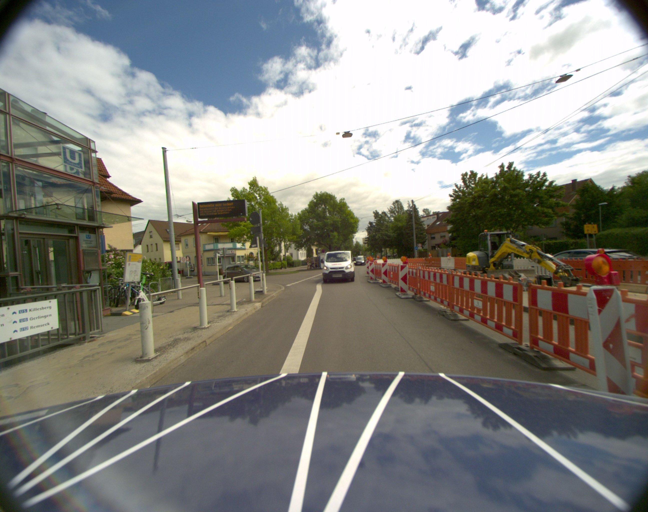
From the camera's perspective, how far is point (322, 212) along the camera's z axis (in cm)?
3128

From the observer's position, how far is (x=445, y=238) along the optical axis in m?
48.7

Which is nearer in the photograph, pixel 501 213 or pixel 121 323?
pixel 121 323

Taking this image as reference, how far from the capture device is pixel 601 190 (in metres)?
28.1

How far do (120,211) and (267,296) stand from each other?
17655 mm

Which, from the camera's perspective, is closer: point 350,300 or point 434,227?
point 350,300

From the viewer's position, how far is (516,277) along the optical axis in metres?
9.08

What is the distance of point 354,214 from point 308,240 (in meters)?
8.10

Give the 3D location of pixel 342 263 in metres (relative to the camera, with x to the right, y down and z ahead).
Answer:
(1.13, 0.32, 14.65)

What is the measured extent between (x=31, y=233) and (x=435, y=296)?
983 centimetres

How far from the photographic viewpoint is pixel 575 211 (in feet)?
91.6

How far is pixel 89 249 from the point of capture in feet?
20.1

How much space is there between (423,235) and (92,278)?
5456cm

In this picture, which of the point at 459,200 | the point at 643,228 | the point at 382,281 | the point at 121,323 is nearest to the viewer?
the point at 121,323

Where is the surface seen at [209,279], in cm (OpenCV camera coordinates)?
(-1397, 254, 2744)

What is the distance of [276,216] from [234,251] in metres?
14.2

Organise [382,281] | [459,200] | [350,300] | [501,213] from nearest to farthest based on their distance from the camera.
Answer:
1. [350,300]
2. [382,281]
3. [501,213]
4. [459,200]

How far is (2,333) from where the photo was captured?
3210mm

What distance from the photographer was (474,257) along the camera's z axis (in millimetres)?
11392

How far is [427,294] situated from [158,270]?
46.6ft

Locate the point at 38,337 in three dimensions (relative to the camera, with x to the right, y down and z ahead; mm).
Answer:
(-4508, 1231, 3576)

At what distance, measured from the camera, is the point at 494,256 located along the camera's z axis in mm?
10336

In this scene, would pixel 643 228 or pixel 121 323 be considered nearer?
pixel 121 323
